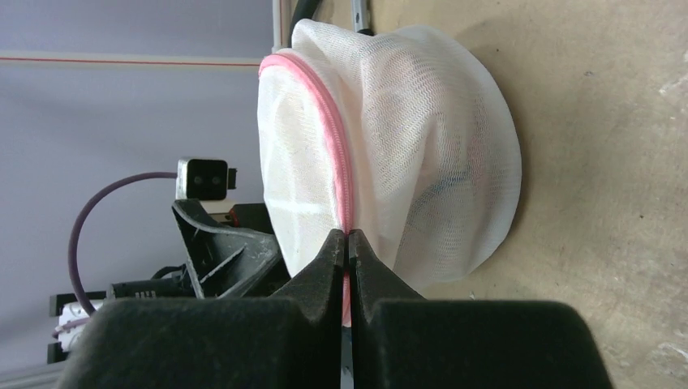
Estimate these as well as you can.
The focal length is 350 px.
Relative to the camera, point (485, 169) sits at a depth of 16.4 centimeters.
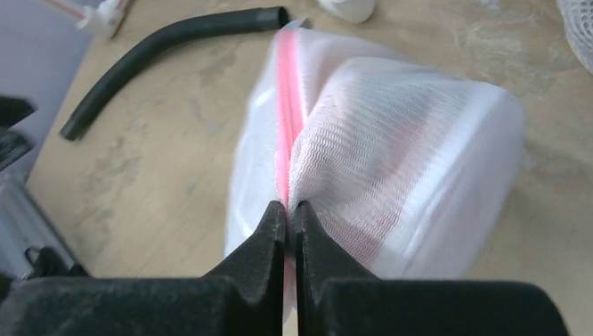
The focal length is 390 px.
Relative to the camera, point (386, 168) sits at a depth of 14.8 centimeters.
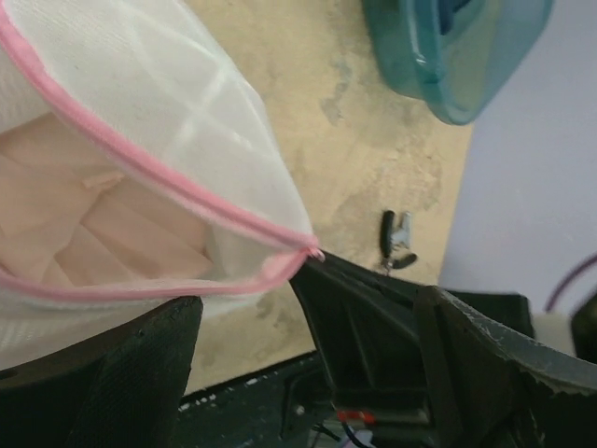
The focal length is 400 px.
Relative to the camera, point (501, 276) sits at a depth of 61.9 centimeters.
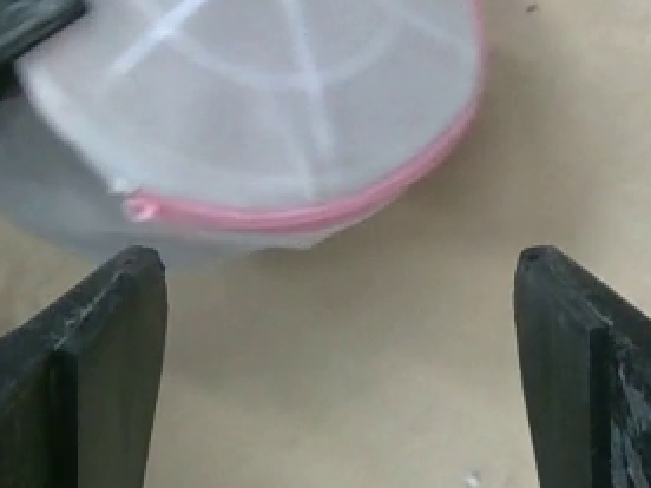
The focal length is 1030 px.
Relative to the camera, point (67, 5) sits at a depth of 27.0 centimeters.
